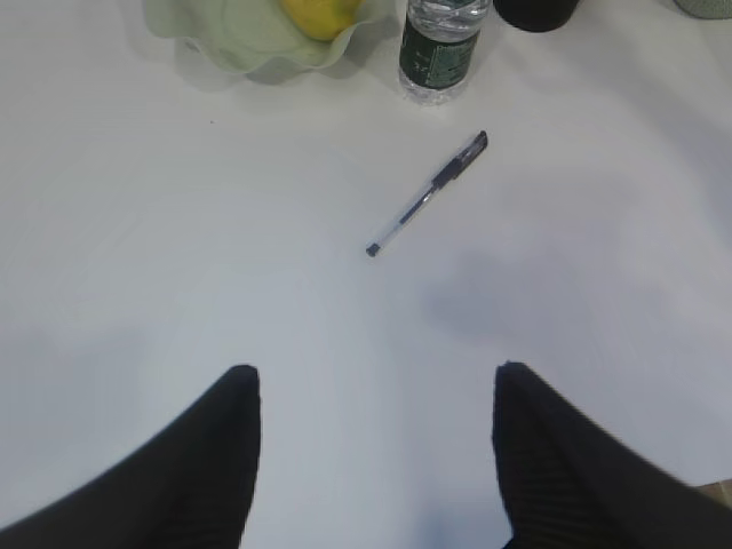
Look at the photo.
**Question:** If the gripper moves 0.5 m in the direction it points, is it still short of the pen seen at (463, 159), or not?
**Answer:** Nope.

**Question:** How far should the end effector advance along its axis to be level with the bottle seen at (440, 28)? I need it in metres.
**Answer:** The along-axis distance from the fingertips to the bottle seen at (440, 28) works out to 0.346 m.

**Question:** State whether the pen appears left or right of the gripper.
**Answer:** Measured against the claw, the pen lies right.

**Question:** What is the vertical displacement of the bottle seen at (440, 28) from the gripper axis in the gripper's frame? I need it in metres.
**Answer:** Looking through the wrist camera, the vertical separation between the gripper's forward line and the bottle seen at (440, 28) is 0.080 m up.

